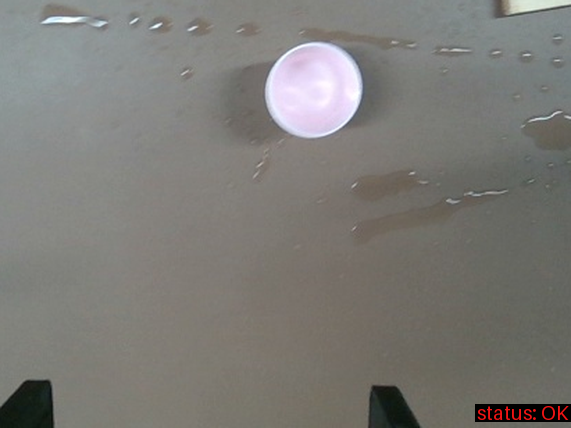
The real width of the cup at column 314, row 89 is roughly 8.7 cm.
